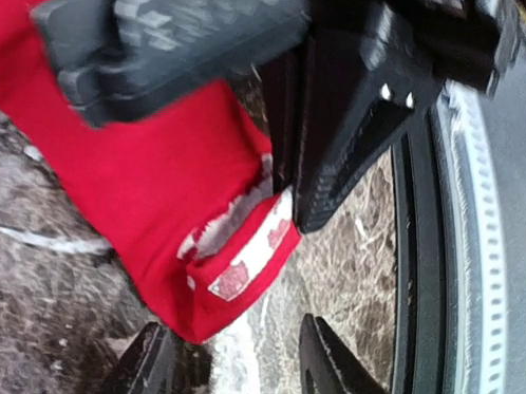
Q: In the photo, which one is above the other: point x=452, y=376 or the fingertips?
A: the fingertips
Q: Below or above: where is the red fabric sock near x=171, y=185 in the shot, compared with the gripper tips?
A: above
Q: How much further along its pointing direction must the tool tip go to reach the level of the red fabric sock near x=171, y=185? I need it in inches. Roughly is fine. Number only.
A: 2
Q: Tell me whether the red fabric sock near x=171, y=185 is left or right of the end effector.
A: left
